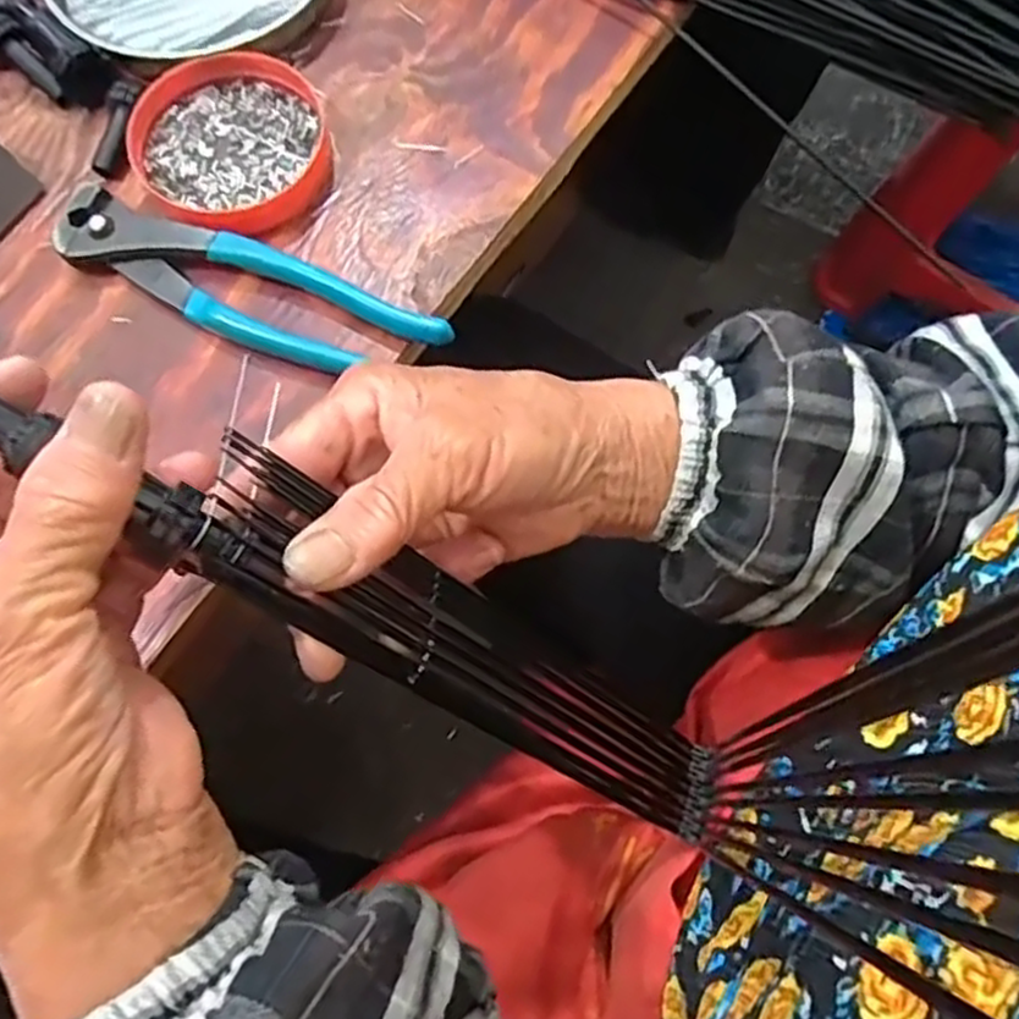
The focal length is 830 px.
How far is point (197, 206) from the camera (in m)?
0.341
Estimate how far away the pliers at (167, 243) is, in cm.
33.2
